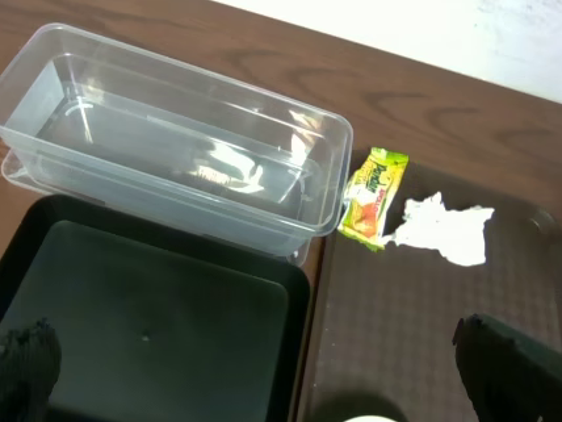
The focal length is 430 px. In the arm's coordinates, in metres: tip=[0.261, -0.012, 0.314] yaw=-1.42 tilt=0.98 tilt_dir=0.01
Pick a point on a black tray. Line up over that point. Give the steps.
Black tray: pixel (175, 310)
Where the gripper would land: (173, 401)
Offset right in the picture ≈ -0.005 m
Offset up in the picture ≈ 0.078 m
Picture right, in the arm's axes = (cos(yaw), sin(yaw)) = (cos(-1.42), sin(-1.42)) = (0.150, -0.989)
Picture up, in the arm's axes = (-sin(yaw), cos(yaw)) = (0.989, 0.150)
Move = offset right * picture right + offset up * picture up = -0.005 * (0.150, -0.989) + 0.078 * (0.989, 0.150) = (0.076, 0.017) m
New position = tip + move = (0.261, -0.012) + (0.076, 0.017) = (0.337, 0.005) m
Distance to move = sqrt(0.076^2 + 0.017^2) = 0.078 m
Lined up to begin with (within 0.02 m)? 0.078 >= 0.02, so no
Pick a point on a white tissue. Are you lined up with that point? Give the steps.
White tissue: pixel (437, 228)
Where the gripper would land: (173, 401)
Offset right in the picture ≈ 0.274 m
Offset up in the picture ≈ 0.181 m
Picture right, in the arm's axes = (cos(yaw), sin(yaw)) = (cos(-1.42), sin(-1.42)) = (0.150, -0.989)
Picture up, in the arm's axes = (-sin(yaw), cos(yaw)) = (0.989, 0.150)
Move = offset right * picture right + offset up * picture up = 0.274 * (0.150, -0.989) + 0.181 * (0.989, 0.150) = (0.220, -0.244) m
New position = tip + move = (0.261, -0.012) + (0.220, -0.244) = (0.481, -0.256) m
Distance to move = sqrt(0.220^2 + (-0.244)^2) = 0.329 m
Lined up (within 0.02 m)? 0.329 >= 0.02, so no
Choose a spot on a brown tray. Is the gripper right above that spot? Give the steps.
Brown tray: pixel (397, 297)
Where the gripper would land: (173, 401)
Offset right in the picture ≈ 0.225 m
Offset up in the picture ≈ 0.104 m
Picture right, in the arm's axes = (cos(yaw), sin(yaw)) = (cos(-1.42), sin(-1.42)) = (0.150, -0.989)
Picture up, in the arm's axes = (-sin(yaw), cos(yaw)) = (0.989, 0.150)
Move = offset right * picture right + offset up * picture up = 0.225 * (0.150, -0.989) + 0.104 * (0.989, 0.150) = (0.137, -0.207) m
New position = tip + move = (0.261, -0.012) + (0.137, -0.207) = (0.398, -0.219) m
Distance to move = sqrt(0.137^2 + (-0.207)^2) = 0.248 m
Lined up (within 0.02 m)? 0.248 >= 0.02, so no
